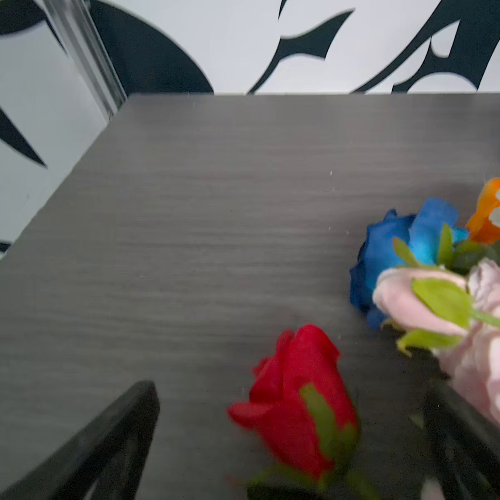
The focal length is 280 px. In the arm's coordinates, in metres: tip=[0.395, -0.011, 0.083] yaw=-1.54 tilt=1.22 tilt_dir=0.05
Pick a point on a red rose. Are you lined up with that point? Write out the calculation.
Red rose: at (298, 406)
Going straight down, the gripper lands at: (285, 414)
Offset right in the image ≈ 0.005 m
Offset up in the image ≈ 0.003 m
Image right, in the arm's axes = (cos(yaw), sin(yaw)) = (cos(-1.54), sin(-1.54)) = (0.031, -1.000)
Image up, in the arm's axes = (-sin(yaw), cos(yaw)) = (1.000, 0.031)
Move = offset right * image right + offset up * image up = 0.005 * (0.031, -1.000) + 0.003 * (1.000, 0.031) = (0.003, -0.005) m
Target = tip + move = (0.395, -0.011) + (0.003, -0.005) = (0.398, -0.016) m
Length of the move = sqrt(0.003^2 + (-0.005)^2) = 0.006 m
Lined up (within 0.02 m)? 0.006 < 0.02, so yes
